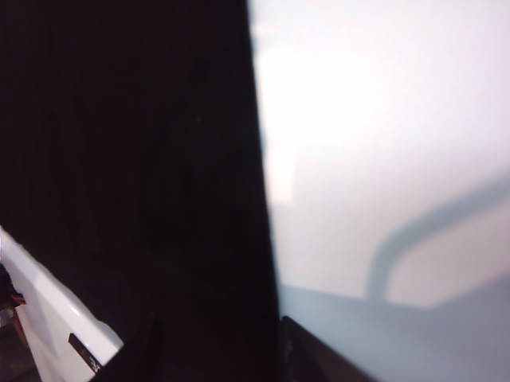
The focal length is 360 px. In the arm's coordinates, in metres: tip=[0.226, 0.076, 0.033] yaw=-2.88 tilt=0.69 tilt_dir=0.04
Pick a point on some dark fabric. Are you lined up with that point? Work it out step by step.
Dark fabric: at (131, 187)
Spot straight below the gripper: (266, 298)
Error right in the picture ≈ -0.066 m
Error up in the picture ≈ 0.018 m
Picture right, in the arm's axes = (cos(yaw), sin(yaw)) = (cos(-2.88), sin(-2.88)) = (-0.966, -0.259)
Picture up, in the arm's axes = (-sin(yaw), cos(yaw)) = (0.259, -0.966)
Move = error right × picture right + error up × picture up = -0.066 × (-0.966, -0.259) + 0.018 × (0.259, -0.966) = (0.068, 0.000) m
Goal = tip + move = (0.226, 0.076) + (0.068, 0.000) = (0.294, 0.076) m
Length of the move = √(0.068² + 0.000²) = 0.068 m
Lined up (within 0.02 m)? 0.068 ≥ 0.02, so no
